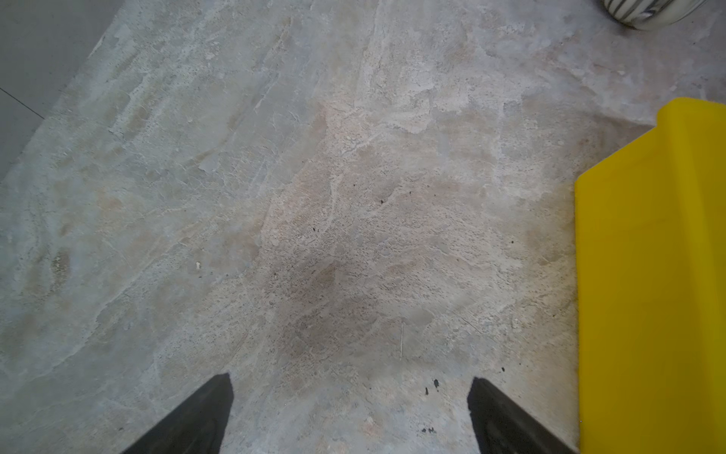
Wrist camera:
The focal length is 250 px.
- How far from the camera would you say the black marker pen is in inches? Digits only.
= not in frame
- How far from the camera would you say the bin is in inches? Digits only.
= 5.7
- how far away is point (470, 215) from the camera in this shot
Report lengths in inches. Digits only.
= 8.0
